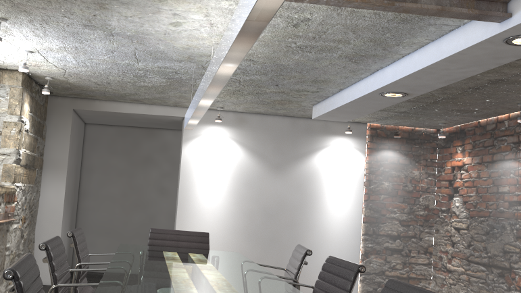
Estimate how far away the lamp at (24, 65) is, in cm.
472.4
